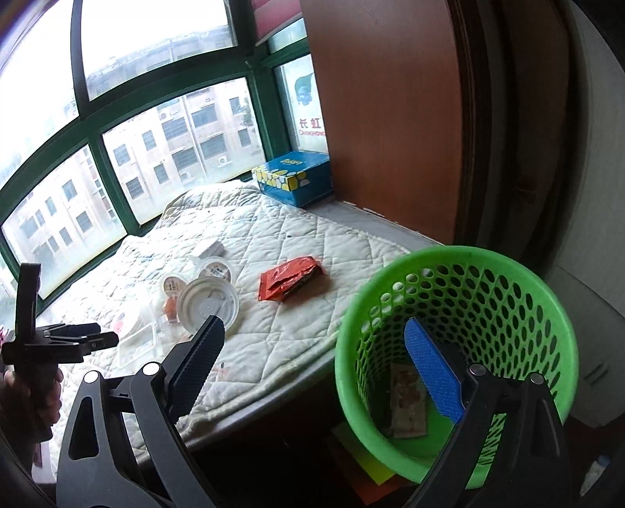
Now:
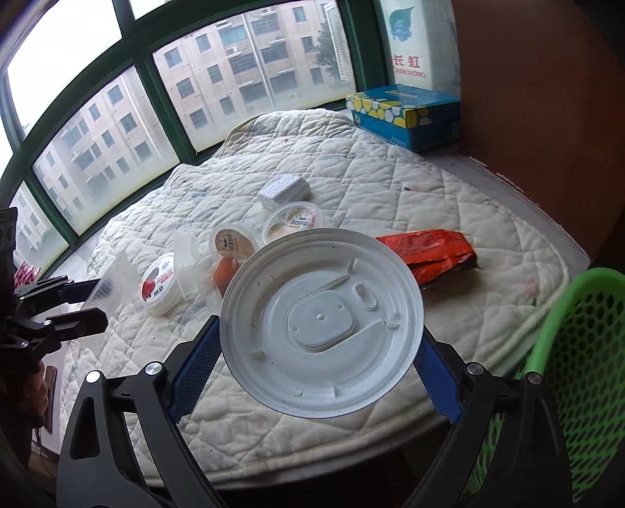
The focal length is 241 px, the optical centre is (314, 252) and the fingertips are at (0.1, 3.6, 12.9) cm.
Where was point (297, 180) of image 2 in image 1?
[214, 242]
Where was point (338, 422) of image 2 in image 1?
[245, 378]
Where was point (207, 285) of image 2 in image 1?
[161, 318]
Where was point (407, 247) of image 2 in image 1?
[278, 272]
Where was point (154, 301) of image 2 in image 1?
[124, 333]
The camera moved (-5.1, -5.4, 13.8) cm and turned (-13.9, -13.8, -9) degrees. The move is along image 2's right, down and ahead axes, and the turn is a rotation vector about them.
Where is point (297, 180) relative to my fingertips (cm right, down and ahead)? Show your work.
Match in image 1: (214, 242)
Lens distortion: too large to triangulate
Depth ≈ 33.4 cm
Right of the camera ≈ -2.4 cm
Down from the camera ≈ -10.3 cm
From the fingertips = (right, down, depth) - fingertips = (-2.4, -10.3, 33.4) - (0.1, 3.6, 12.9) = (-2.5, -13.9, 20.5) cm
Between the fingers? no
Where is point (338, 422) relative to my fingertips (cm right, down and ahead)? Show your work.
Match in image 1: (245, 378)
Lens distortion: too large to triangulate
Depth ≈ 14.7 cm
Right of the camera ≈ 1.8 cm
Down from the camera ≈ 12.7 cm
From the fingertips = (right, down, depth) - fingertips = (1.8, 12.7, 14.7) - (0.1, 3.6, 12.9) = (1.7, 9.1, 1.8) cm
Between the fingers? no
